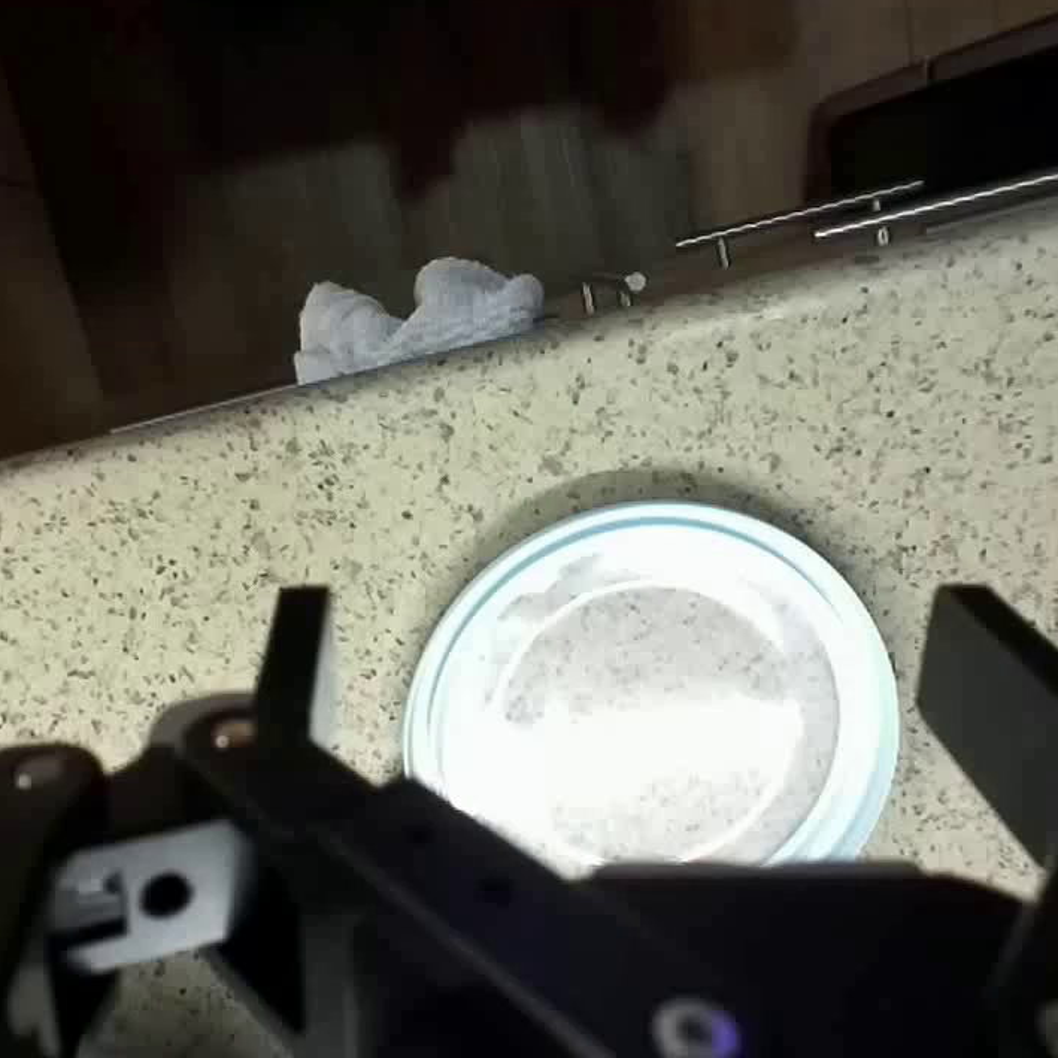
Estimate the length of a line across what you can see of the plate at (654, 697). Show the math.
Actual span ≈ 18.5 cm
Opposite edges: (407, 700), (893, 671)
Apparent span = √((893 - 407)² + (700 - 671)²) = 487 px
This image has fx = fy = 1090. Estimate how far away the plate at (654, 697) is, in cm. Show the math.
Depth = focal length × actual span / apparent span = 1090 × 18.5 / 487 = 41.4 cm
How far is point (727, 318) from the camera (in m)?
0.394
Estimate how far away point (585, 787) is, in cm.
43.4
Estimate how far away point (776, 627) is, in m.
0.421
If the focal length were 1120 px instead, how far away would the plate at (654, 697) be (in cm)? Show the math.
Depth = focal length × actual span / apparent span = 1120 × 18.5 / 487 = 42.5 cm
